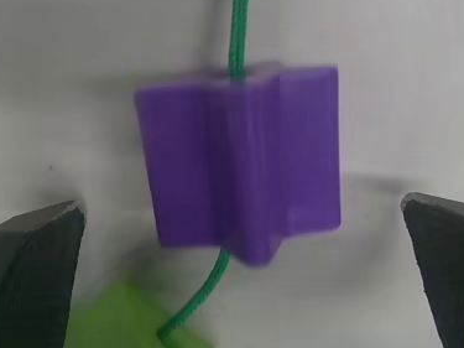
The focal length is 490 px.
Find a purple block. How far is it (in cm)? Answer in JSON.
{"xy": [243, 155], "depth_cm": 7.8}
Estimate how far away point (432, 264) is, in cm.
8.8
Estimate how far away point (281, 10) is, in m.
0.096
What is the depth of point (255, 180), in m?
0.077
